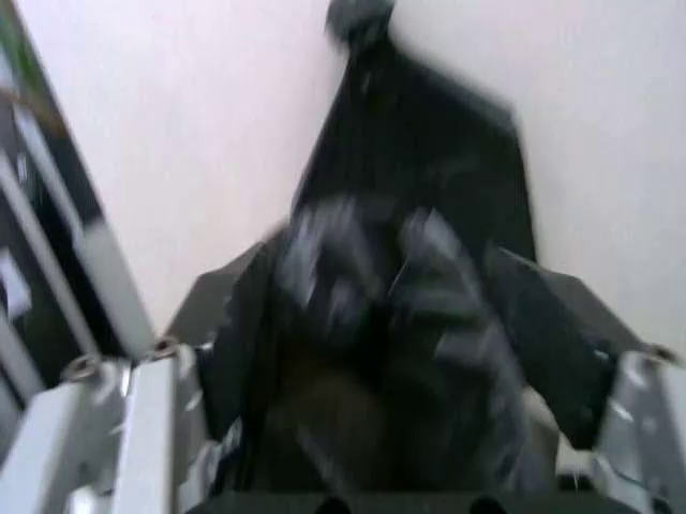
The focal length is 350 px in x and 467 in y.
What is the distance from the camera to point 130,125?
2.005 feet

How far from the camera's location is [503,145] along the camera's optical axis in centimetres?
37.3

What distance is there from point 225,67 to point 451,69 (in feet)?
1.05

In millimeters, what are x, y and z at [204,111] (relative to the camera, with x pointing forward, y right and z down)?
(549, -212, -175)

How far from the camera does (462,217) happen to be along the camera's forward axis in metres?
0.41

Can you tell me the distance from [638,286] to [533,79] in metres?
0.22

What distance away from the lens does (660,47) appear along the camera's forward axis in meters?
0.34

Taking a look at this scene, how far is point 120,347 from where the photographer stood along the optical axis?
1.04m

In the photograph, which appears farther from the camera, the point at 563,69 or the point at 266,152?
the point at 266,152

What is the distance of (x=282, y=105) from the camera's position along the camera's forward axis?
0.50m

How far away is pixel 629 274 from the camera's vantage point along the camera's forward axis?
404 mm

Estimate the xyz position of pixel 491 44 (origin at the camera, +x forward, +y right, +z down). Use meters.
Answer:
(0.386, 0.171, -0.180)

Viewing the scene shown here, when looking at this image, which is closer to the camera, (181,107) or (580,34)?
(580,34)

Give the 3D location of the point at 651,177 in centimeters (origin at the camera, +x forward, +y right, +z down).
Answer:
(36.9, 33.7, -6.6)

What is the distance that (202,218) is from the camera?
0.62 meters

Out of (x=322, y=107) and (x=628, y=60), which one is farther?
(x=322, y=107)

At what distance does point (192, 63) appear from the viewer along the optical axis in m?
0.53

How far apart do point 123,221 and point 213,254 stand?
219 millimetres

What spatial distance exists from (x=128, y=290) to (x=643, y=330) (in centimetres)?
114.4

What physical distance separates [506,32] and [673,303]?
0.998 feet

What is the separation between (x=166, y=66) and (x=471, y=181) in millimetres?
477
